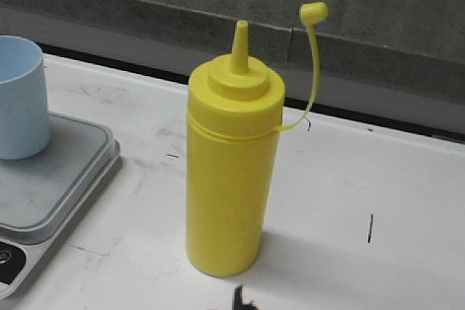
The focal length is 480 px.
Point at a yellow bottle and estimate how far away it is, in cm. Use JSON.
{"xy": [236, 92], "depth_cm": 28.7}
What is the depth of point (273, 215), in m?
0.458
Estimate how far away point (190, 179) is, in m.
0.344
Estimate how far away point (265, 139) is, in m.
0.304
